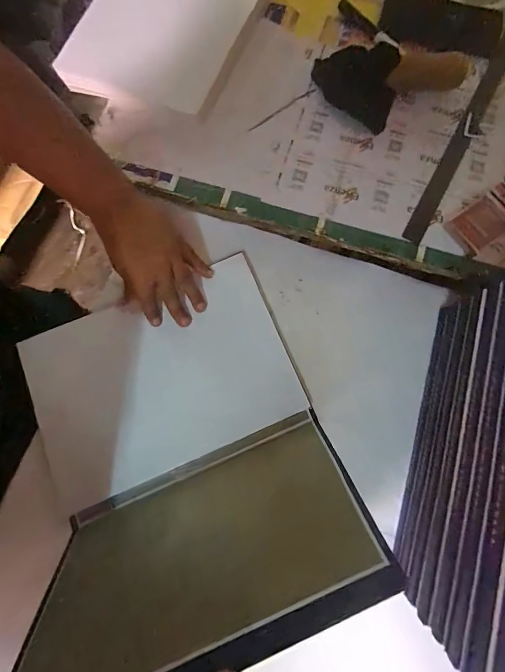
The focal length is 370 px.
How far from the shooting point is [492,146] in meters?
0.43

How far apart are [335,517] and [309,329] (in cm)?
20.5

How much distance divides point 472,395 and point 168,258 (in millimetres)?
345

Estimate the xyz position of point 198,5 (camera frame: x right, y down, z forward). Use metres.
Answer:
(-0.073, -0.451, 0.459)

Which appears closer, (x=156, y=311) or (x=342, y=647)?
(x=156, y=311)

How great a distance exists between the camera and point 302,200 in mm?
441

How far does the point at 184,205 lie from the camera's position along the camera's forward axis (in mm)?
456

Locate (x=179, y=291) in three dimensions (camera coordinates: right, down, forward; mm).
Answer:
(-86, -56, 446)

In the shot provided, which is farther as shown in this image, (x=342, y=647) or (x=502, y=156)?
(x=342, y=647)

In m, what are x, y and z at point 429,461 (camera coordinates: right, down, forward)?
(0.183, 0.126, 0.389)

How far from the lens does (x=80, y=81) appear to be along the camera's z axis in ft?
1.56

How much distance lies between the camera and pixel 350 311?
18.05 inches

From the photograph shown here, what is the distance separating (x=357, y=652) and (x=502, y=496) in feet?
1.19

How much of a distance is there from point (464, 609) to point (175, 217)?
0.45 meters

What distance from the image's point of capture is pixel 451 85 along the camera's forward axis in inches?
17.03

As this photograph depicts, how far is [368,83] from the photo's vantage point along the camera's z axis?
43.6 cm

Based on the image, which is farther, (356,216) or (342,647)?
(342,647)

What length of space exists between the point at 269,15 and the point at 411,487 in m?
0.63

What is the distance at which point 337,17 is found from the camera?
46.9 centimetres

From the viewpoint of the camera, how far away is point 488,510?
0.28m

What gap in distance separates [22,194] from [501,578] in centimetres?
152.2
